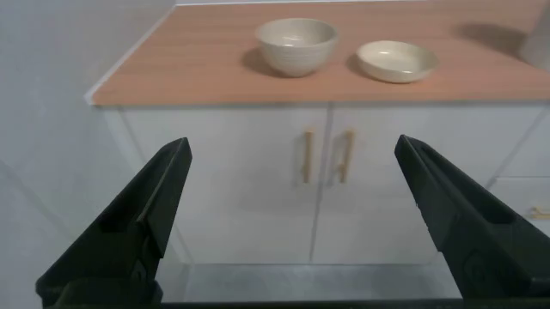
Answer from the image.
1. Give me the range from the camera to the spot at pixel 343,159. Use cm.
It's about 60.5 cm away.
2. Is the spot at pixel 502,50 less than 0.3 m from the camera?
No.
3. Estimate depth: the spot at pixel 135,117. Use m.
Approximately 0.518 m.
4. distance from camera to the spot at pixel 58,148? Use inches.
I'd estimate 16.7 in.
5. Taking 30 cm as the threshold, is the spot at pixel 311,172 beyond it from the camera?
Yes.
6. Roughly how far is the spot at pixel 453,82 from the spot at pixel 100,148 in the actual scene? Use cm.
I'd say 66.4 cm.
